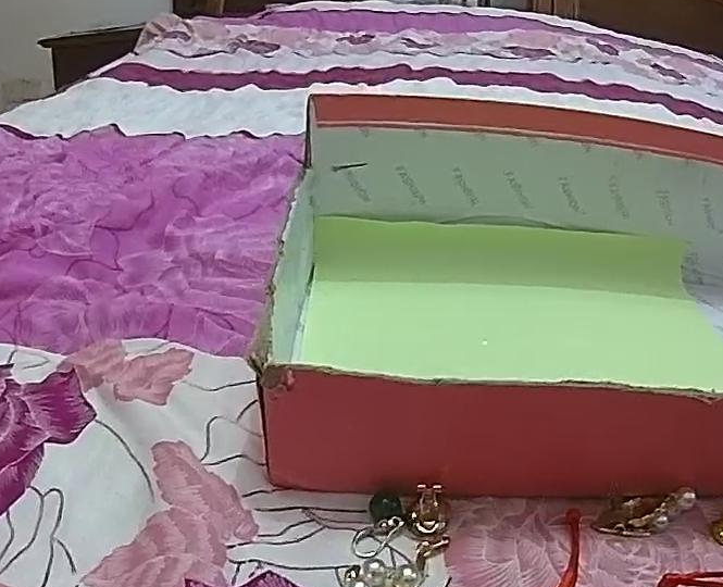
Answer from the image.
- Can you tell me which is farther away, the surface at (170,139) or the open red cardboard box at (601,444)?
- The surface at (170,139) is the more distant one.
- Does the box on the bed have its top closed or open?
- The box is open at the top.
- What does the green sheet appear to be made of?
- It looks like it is made of paper.
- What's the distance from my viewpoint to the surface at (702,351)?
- The camera is 27.5 cm from the surface at (702,351).
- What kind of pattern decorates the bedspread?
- Flowers and wide stripes
